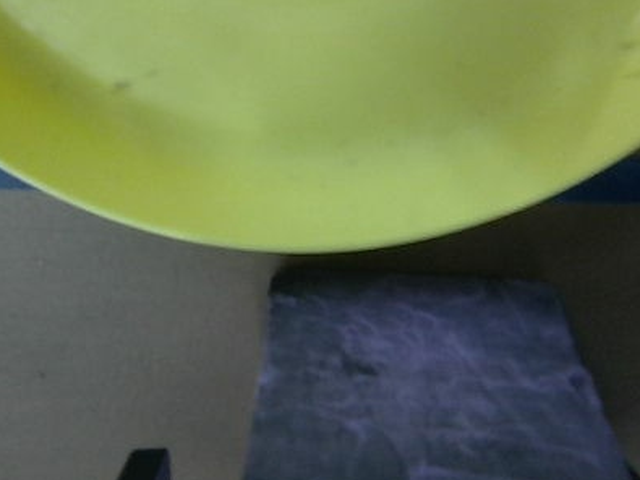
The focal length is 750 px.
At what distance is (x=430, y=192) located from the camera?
0.136 m

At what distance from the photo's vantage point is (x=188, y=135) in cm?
14.2

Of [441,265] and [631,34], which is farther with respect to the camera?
[441,265]

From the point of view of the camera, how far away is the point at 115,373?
0.586 feet

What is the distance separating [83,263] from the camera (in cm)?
16.6

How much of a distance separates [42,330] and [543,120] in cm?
11.9

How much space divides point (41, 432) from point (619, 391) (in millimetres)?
139

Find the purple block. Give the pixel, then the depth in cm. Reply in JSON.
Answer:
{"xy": [428, 402], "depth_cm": 12.8}

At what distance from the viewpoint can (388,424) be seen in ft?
0.404

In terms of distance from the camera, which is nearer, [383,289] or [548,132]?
[548,132]

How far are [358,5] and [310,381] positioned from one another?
6.8cm

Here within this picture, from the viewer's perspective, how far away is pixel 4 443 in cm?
19.0

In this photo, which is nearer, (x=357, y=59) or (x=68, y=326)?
(x=357, y=59)

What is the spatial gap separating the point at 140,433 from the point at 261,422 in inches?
2.88

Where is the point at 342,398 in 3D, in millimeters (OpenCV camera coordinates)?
(4, 27, 129)

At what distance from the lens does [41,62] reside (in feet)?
0.452

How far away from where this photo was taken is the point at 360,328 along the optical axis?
146 millimetres

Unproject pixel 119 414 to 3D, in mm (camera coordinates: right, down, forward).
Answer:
(-49, 42, 184)
